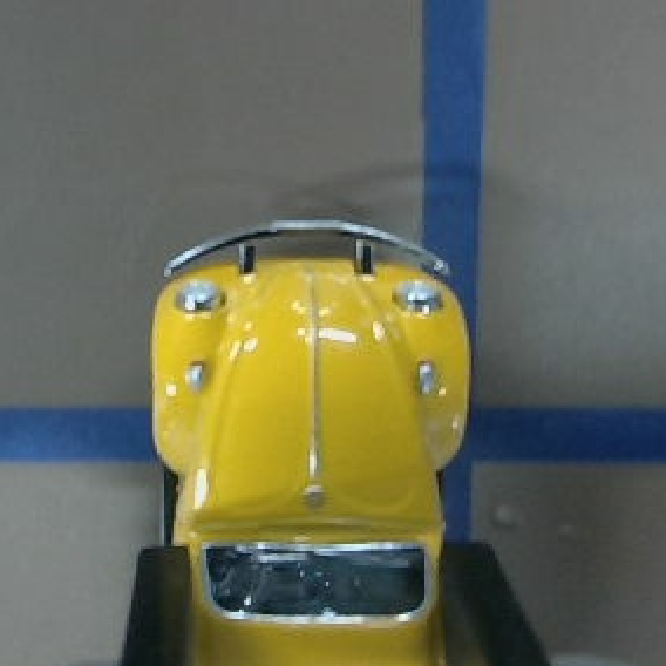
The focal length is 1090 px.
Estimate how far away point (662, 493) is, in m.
0.197
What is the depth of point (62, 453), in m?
0.198
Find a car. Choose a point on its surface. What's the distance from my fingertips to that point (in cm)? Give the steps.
Where the fingertips would meet: pixel (311, 619), depth ≈ 16.0 cm
Car: pixel (310, 343), depth ≈ 15.1 cm
Ahead = object depth − fingertip depth = 15.1 − 16.0 = -0.9 cm
Right of the fingertips ≈ -0.1 cm
Down from the fingertips ≈ -4.2 cm
Straight-line distance = √(ahead² + right² + down²) = √((-0.9)² + (-0.1)² + (-4.2)²) = 4.3 cm
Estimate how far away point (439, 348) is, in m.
0.158
